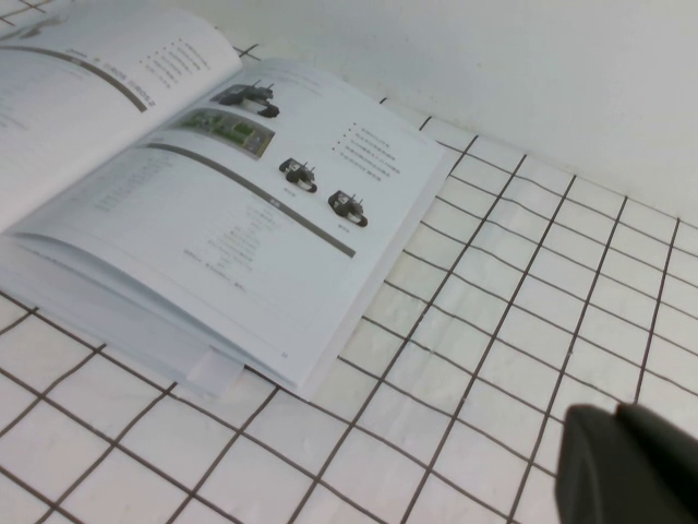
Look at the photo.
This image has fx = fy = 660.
Need to know how much deeper the point at (563, 280) is than the point at (84, 463). Answer in millimeters.
Answer: By about 178 millimeters.
The point at (293, 432) vs the point at (232, 51), which is nearer the lens?
Answer: It looks like the point at (293, 432) is nearer.
What is the depth value of the point at (418, 103) in millimeters?
Answer: Roughly 635 millimeters from the viewpoint.
What is the direct line distance between the point at (252, 448) and the point at (458, 468) in millimeters?
Answer: I'd say 114 millimeters.
